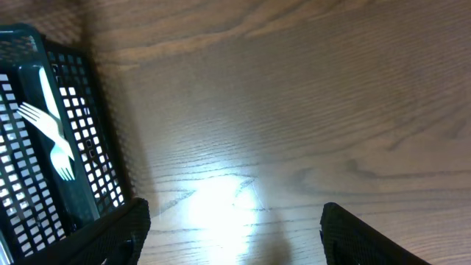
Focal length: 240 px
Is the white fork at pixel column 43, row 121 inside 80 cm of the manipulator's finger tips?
yes

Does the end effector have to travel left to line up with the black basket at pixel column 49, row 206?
yes

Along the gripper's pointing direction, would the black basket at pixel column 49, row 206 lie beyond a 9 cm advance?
yes

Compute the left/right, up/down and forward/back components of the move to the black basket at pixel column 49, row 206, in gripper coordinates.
25.6 cm to the left, then 16.0 cm down, then 18.1 cm forward

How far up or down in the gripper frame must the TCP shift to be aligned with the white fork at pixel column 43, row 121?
4.7 cm down

